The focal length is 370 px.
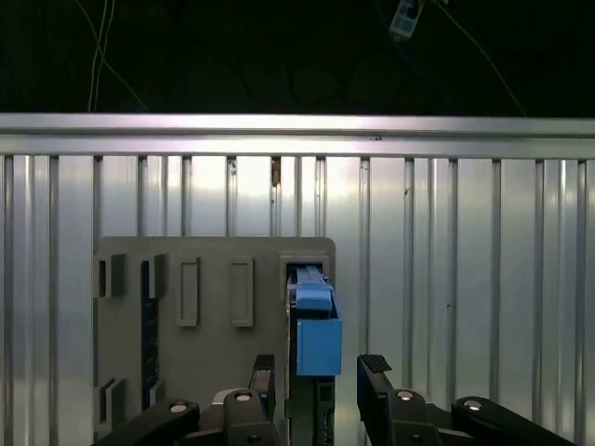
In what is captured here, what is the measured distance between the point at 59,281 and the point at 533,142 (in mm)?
446

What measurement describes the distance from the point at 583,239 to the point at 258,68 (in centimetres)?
99.9

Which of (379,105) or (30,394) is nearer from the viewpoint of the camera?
(30,394)

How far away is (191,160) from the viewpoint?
0.33 m

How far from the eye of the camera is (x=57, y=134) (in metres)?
0.33

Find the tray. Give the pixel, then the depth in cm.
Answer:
(214, 269), 32.0 cm

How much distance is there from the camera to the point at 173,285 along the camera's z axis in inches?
12.60

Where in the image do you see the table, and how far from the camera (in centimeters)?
(445, 233), 33.3 centimeters

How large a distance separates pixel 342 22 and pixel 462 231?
1011mm

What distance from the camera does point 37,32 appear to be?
3.722 feet

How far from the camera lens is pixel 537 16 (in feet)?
3.74

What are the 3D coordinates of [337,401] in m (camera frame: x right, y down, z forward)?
(0.038, 0.157, 0.331)

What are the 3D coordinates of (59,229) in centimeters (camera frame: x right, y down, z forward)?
(-21.2, 0.2, 32.9)

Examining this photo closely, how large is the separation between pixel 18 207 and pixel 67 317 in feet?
0.36

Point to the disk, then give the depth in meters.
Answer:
(316, 339), 0.170 meters

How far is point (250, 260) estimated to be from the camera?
311 mm

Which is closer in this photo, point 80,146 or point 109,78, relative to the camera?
point 80,146

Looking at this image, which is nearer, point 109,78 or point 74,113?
point 74,113

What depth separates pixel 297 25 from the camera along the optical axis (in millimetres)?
1120

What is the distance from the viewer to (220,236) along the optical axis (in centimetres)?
32.9
